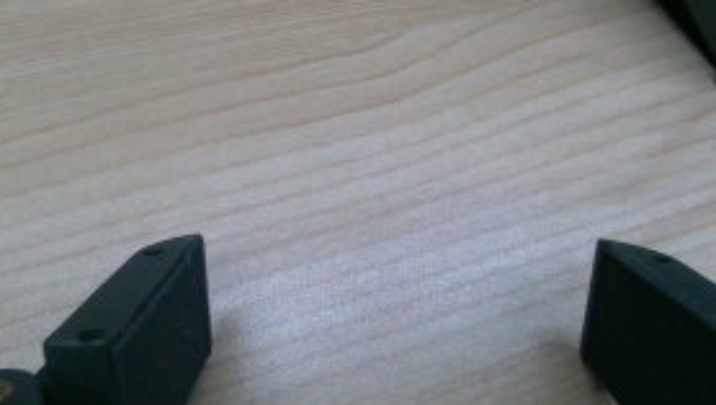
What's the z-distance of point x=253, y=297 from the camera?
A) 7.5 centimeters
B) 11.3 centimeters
B)
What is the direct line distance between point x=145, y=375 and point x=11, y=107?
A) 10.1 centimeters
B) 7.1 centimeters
A)
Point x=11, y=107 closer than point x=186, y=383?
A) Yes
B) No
B)
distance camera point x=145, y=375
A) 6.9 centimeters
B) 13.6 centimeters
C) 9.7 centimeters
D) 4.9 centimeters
A)
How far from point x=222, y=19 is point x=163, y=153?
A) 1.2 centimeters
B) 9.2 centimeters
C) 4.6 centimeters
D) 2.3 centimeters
C)
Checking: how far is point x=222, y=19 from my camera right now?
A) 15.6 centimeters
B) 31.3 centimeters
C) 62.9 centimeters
A)
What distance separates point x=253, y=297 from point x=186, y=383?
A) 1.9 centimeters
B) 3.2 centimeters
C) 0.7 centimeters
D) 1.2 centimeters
B)
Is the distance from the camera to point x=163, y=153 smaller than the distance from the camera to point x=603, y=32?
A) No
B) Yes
B)
